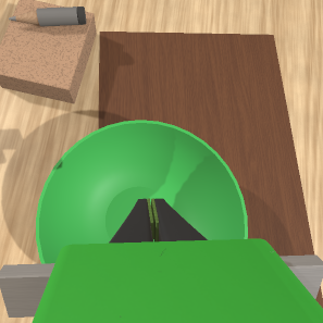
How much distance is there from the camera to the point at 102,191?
0.278m

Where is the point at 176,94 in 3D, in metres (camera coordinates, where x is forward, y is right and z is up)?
(0.336, 0.019, 0.090)

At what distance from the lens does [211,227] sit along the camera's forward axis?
26.6 cm

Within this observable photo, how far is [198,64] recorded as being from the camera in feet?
1.161

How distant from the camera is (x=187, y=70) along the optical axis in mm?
349

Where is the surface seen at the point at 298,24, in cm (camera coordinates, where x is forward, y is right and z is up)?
(39.9, 20.3, 20.5)

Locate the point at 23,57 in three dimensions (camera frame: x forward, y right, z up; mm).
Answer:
(280, -166, 125)

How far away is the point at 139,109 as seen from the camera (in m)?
0.322

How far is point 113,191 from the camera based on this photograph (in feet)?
0.926

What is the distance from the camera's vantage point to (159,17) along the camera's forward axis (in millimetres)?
366

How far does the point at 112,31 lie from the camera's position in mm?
348

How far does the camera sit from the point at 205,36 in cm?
36.9
